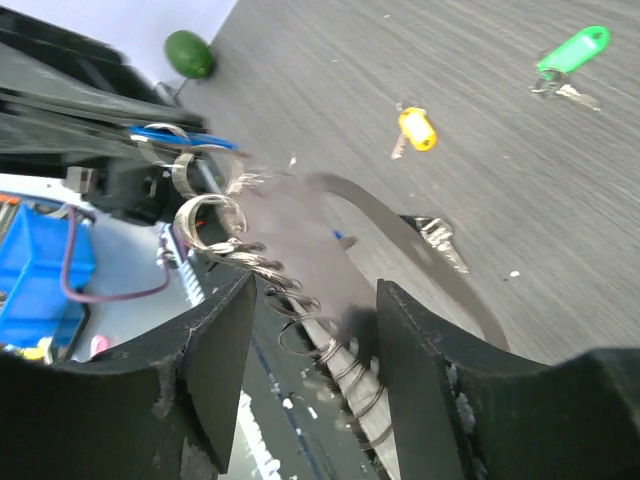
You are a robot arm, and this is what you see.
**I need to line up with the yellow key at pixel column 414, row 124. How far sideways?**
Right: 90 mm

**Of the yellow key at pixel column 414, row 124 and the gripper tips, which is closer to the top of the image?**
The yellow key at pixel column 414, row 124

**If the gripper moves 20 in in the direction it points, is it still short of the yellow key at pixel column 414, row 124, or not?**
No

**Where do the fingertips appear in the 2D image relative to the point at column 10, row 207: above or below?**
Below

